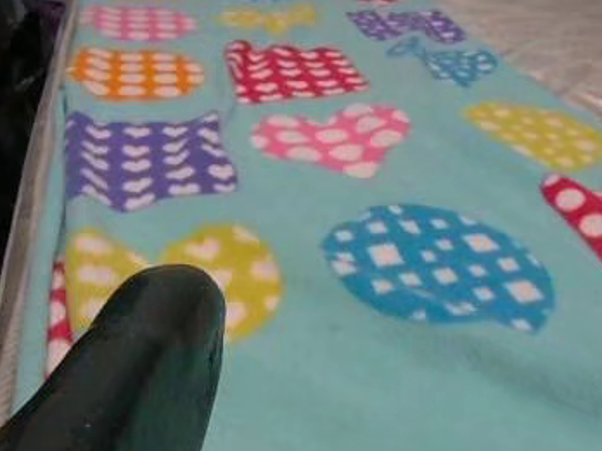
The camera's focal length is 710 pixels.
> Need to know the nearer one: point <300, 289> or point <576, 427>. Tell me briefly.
Looks like point <576, 427>.
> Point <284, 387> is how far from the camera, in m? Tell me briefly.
Looks like 0.308 metres.
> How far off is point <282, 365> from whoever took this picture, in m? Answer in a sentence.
It's about 0.321 metres away.
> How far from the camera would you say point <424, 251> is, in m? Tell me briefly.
Roughly 0.411 metres from the viewpoint.
